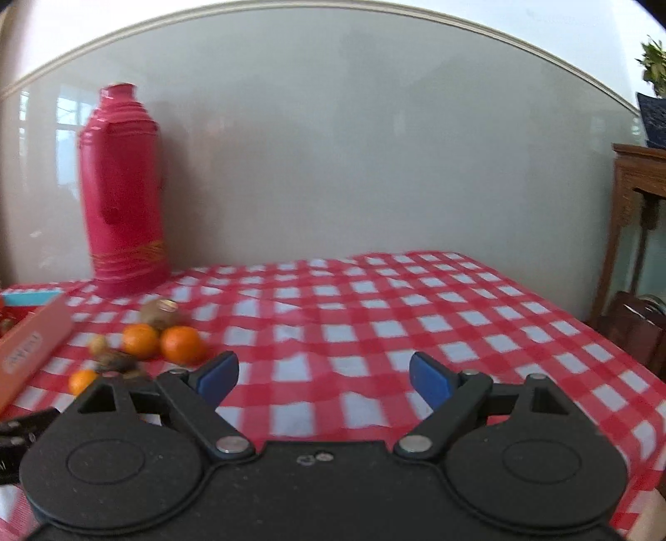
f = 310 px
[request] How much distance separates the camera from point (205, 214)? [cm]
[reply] 54.2
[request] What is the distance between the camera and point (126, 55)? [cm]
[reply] 40.0
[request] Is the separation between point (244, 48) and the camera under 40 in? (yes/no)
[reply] yes
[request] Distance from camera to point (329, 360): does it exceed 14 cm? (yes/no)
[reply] yes
